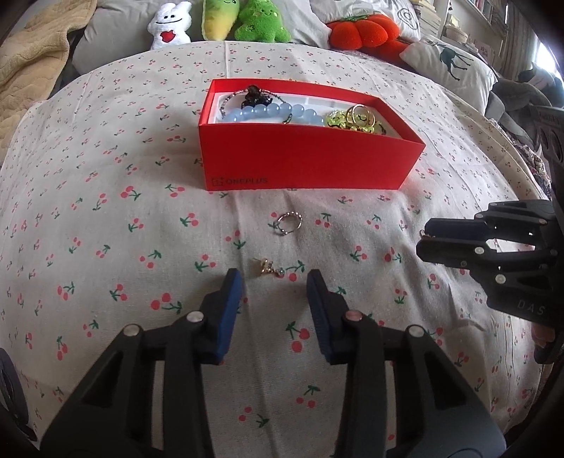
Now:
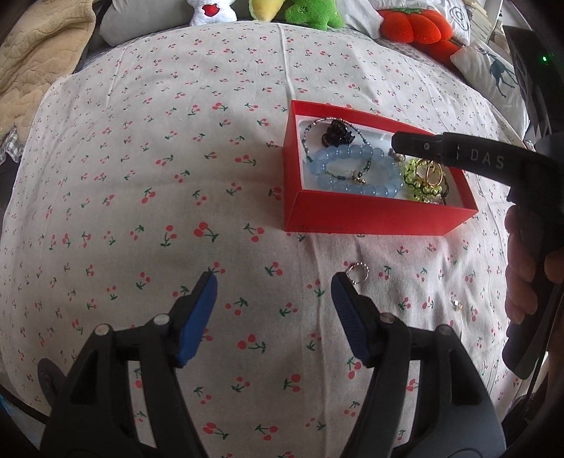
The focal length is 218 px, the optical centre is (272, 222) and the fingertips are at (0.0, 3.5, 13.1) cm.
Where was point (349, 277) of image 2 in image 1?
[279, 228]
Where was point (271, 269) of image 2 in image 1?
[187, 220]
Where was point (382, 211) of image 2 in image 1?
[304, 147]
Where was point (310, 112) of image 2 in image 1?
[230, 88]
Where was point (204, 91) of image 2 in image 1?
[152, 97]
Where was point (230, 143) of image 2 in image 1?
[166, 130]
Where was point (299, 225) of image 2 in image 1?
[218, 178]
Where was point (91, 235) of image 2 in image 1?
[43, 214]
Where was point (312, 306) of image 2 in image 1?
[233, 261]
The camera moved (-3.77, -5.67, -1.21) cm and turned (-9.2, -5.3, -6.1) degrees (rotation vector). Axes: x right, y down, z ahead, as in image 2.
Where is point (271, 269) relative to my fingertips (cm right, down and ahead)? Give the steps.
Same point in image 1: (187, 220)
Lens distortion: small
With the camera's turn undone = (187, 220) rotated by (9.2, 5.3, 6.1) degrees = (211, 177)
Parallax in y = 177 - 269 = -92 px
Pixels from centre = 177 - 222 = -45 px
Depth = (focal length * move down - pixels from centre * move ahead) / parallax = (218 * (-5.67) - (-45) * (-1.21)) / (-92) = (-1236.06 - 54.45) / (-92) = -1290.51 / (-92) = 14.0 cm
Right of the camera = (x - centre x) * depth / focal length = (271 - 272) * 14.0 / 218 = -0.1 cm
Down from the camera = (y - centre y) * depth / focal length = (269 - 222) * 14.0 / 218 = 3.0 cm
From the fingertips = (right, down, depth) - fingertips = (-0.1, 3.0, 14.0) - (0.0, 3.5, 13.1) = (-0.1, -0.5, 0.9) cm
Between the fingers? maybe
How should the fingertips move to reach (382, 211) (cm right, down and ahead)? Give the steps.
Same point in image 1: (304, 147)
Lens distortion: small
With the camera's turn undone = (304, 147) rotated by (9.2, 5.3, 6.1) degrees = (339, 109)
Parallax in y = 109 - 211 = -102 px
Pixels from centre = 109 - 222 = -113 px
Depth = (focal length * move down - pixels from centre * move ahead) / parallax = (218 * (-5.67) - (-113) * (-1.21)) / (-102) = (-1236.06 - 136.73) / (-102) = -1372.79 / (-102) = 13.5 cm
Right of the camera ≈ 7.5 cm
Down from the camera ≈ -0.7 cm
From the fingertips = (right, down, depth) - fingertips = (7.5, -0.7, 13.5) - (0.0, 3.5, 13.1) = (7.5, -4.2, 0.4) cm
Between the fingers? no
